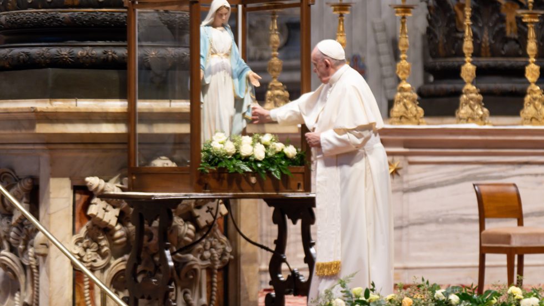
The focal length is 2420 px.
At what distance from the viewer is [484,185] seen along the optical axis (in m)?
16.5

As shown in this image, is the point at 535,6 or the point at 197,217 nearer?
the point at 197,217

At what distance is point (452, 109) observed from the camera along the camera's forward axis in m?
21.6

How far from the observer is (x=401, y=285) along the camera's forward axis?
1024 centimetres

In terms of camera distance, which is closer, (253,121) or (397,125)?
(253,121)

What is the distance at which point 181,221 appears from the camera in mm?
13965

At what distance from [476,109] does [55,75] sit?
6428 mm

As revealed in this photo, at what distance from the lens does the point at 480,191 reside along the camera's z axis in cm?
1646

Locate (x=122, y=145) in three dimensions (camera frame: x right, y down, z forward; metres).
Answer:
(-0.85, -0.04, 13.72)

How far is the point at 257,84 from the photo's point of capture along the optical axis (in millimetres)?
13605

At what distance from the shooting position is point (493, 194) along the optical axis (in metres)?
16.5

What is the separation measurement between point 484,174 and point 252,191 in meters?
5.88

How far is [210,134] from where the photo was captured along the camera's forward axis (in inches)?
517

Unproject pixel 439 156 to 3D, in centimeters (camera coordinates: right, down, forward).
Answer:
(129, 3, 1856)

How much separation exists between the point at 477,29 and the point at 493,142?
3267 millimetres

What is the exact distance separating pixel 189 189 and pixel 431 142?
586 centimetres

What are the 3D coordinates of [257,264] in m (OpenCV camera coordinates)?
(-0.09, 0.67, 14.52)

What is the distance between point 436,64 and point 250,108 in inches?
329

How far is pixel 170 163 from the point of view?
13.0 metres

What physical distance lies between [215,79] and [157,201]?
1.03 metres

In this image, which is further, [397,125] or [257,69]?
[397,125]
